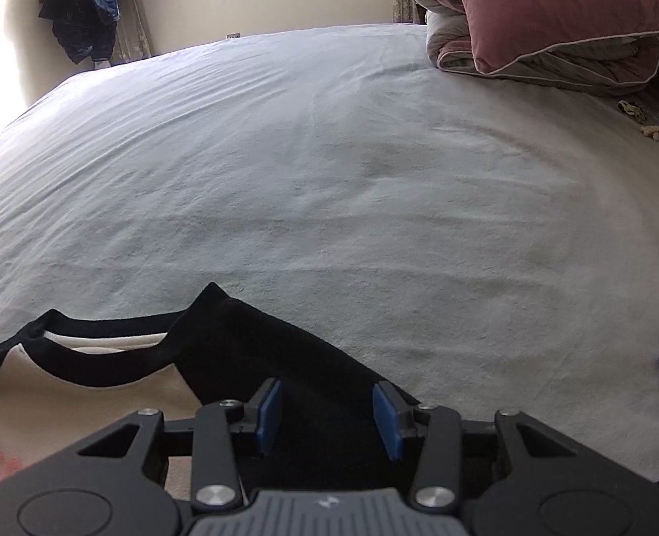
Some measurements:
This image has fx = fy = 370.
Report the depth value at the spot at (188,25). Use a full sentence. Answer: The spot at (188,25) is at a depth of 188.4 centimeters.
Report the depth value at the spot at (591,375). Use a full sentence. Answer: The spot at (591,375) is at a depth of 16.3 centimeters.
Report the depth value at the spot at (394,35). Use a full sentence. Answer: The spot at (394,35) is at a depth of 84.1 centimeters.
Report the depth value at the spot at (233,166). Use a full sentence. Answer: The spot at (233,166) is at a depth of 35.5 centimeters.
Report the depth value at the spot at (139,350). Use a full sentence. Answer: The spot at (139,350) is at a depth of 18.9 centimeters.
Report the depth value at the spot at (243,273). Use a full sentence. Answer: The spot at (243,273) is at a depth of 24.5 centimeters.
